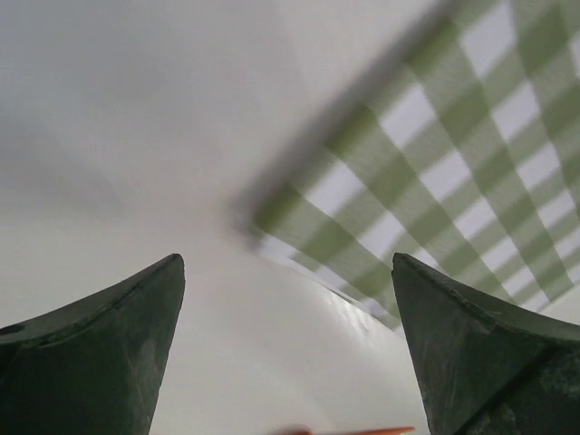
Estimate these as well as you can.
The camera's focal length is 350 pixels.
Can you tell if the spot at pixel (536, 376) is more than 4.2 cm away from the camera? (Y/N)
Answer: Y
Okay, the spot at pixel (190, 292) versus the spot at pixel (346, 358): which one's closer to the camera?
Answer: The spot at pixel (190, 292)
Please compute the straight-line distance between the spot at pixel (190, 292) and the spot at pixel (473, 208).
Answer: Roughly 17.9 cm
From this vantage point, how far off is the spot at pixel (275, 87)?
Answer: Roughly 14.7 cm
